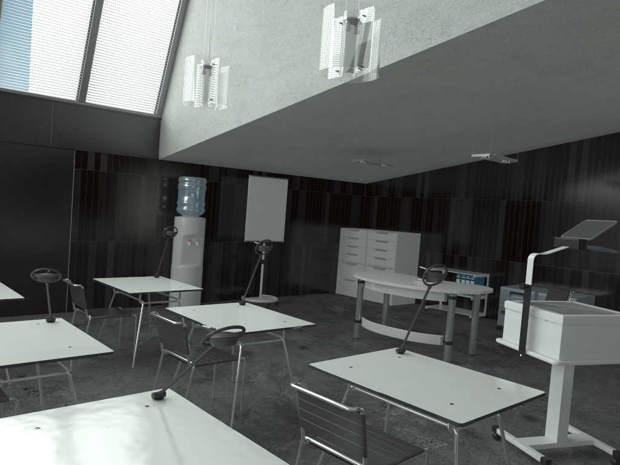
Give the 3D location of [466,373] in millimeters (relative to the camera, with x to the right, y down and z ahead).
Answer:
(797, 720, 2733)

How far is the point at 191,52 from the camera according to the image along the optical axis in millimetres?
6628

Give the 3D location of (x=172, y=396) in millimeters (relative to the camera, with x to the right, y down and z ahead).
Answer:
(-551, 661, 2159)

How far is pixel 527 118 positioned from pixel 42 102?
548cm

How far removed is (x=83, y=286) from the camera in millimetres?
6661

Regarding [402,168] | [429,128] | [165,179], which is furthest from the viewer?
[402,168]

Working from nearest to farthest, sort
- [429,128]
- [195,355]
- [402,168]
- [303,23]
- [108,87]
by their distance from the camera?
1. [195,355]
2. [303,23]
3. [429,128]
4. [108,87]
5. [402,168]

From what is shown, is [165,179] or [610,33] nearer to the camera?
[610,33]

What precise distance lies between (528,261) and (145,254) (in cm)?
525

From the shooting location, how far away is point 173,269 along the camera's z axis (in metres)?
7.11

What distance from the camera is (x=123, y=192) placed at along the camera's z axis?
22.6ft

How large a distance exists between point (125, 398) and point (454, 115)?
4582 mm

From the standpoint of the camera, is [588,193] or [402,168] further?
[402,168]

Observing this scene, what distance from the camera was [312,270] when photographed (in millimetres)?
9118

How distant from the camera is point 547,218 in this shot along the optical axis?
7.26 m

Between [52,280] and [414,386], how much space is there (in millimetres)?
1930

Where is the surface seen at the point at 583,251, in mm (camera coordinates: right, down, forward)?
(3515, 245, 6889)

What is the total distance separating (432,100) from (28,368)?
426cm

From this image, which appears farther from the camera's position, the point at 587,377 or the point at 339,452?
the point at 587,377

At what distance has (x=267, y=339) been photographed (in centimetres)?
587

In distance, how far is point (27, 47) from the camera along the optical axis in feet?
19.5

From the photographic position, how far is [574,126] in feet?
20.6

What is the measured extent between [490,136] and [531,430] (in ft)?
12.8
